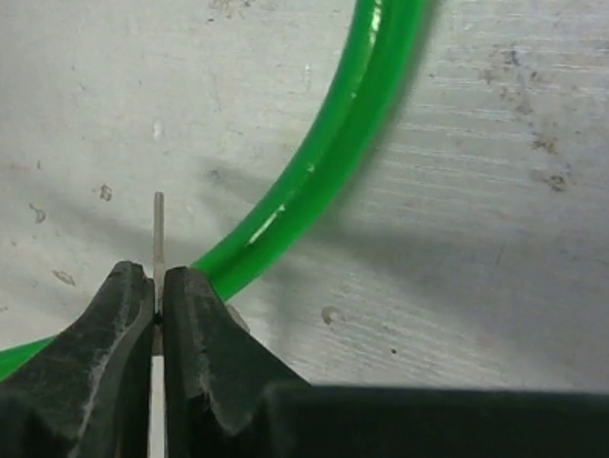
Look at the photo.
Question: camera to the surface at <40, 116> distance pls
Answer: 0.200m.

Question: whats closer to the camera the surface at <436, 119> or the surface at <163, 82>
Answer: The surface at <436, 119>.

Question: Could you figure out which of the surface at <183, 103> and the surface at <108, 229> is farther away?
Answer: The surface at <108, 229>.

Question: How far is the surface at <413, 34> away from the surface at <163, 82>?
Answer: 0.068m.

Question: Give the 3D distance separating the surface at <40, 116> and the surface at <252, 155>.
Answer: 0.079m.

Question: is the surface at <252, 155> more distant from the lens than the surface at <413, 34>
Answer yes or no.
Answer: Yes.

